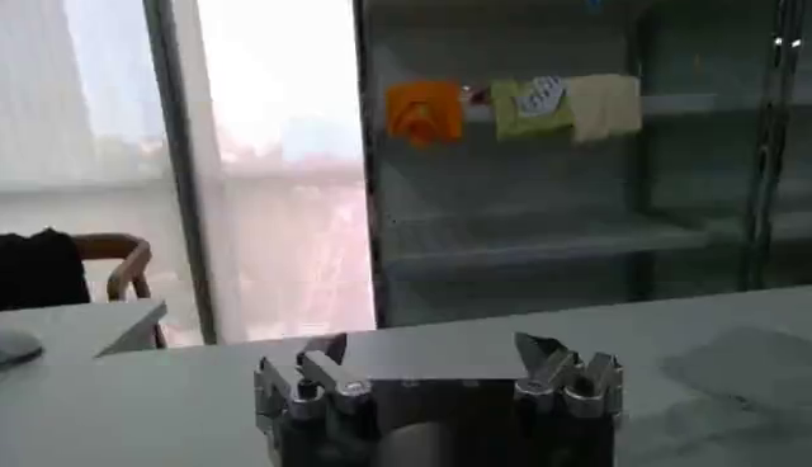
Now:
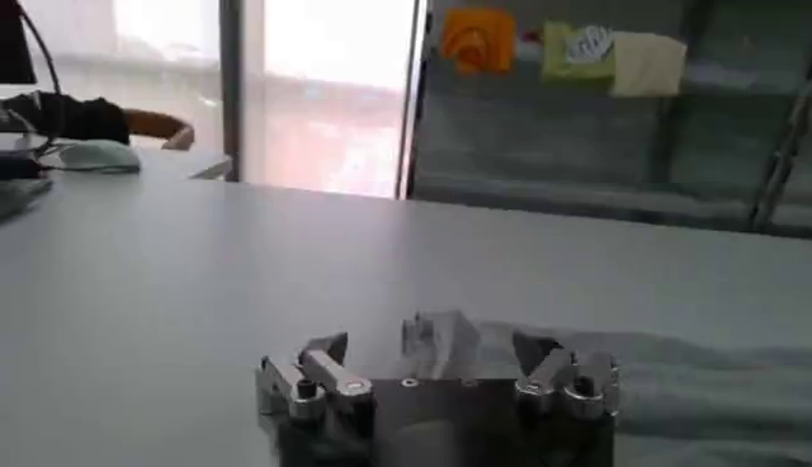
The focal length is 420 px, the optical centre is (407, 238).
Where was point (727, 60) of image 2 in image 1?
[681, 83]
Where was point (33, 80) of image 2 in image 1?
out of view
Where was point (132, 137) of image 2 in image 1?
[85, 263]
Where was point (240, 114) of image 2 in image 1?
[199, 218]
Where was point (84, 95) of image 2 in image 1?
[35, 228]
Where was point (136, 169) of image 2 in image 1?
[35, 354]
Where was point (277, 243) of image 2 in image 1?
out of view
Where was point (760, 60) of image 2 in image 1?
[715, 80]
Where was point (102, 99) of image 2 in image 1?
[50, 229]
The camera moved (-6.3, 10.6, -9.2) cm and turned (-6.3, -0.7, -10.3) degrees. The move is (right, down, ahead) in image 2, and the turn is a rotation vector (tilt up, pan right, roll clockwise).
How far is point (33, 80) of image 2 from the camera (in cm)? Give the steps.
In image 1: out of view, so can't triangulate
Depth by eye ≈ 74.5 cm
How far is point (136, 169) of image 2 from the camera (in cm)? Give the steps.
In image 1: (35, 354)
Lens distortion: small
Corrected for the turn = (35, 354) rotated by (6.3, 0.7, 10.3) degrees = (39, 239)
Parallax in x = 39 − 136 = -97 px
Pixels from centre = 39 − 407 = -368 px
Depth = (focal length × move right − pixels from centre × move ahead) ÷ parallax = (420 × (-6.3) − (-368) × (-9.2)) ÷ (-97) = (-2646 − 3385.6) ÷ (-97) = -6031.6 ÷ (-97) = 62.2 cm
